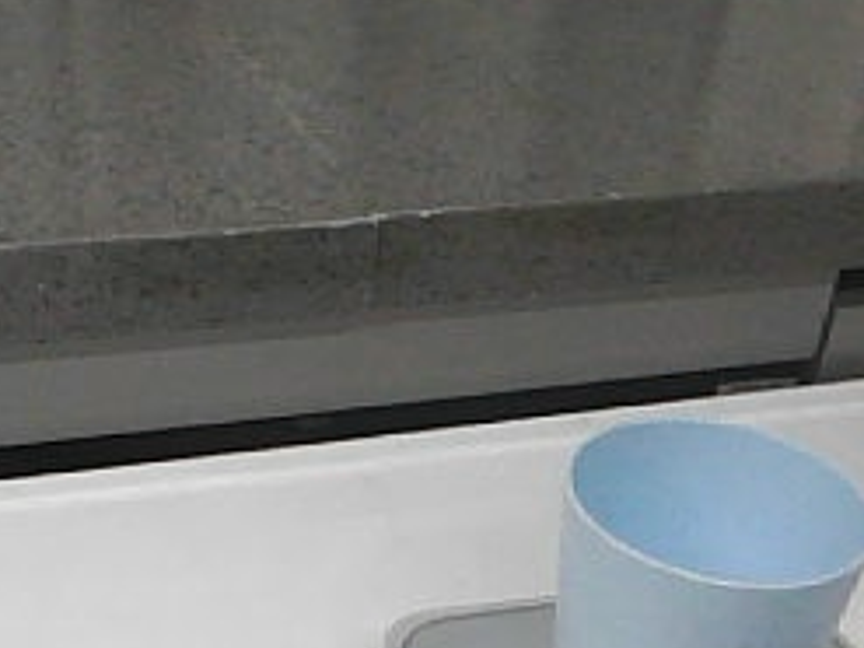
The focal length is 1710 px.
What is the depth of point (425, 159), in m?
0.660
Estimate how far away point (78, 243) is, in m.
0.582
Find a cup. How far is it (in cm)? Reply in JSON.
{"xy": [711, 537], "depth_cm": 45.6}
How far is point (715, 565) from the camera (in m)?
0.457
